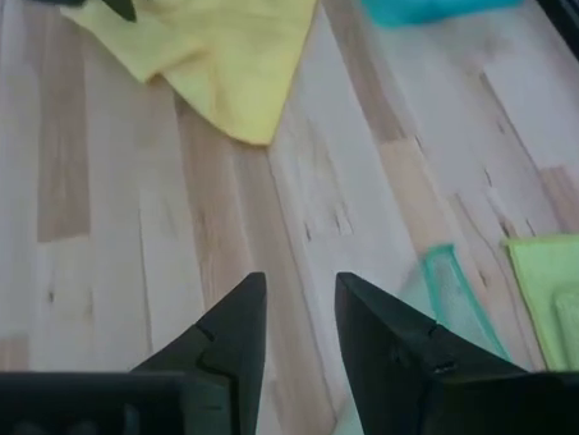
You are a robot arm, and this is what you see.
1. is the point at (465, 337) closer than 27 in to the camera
Yes
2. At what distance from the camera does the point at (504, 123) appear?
399 mm
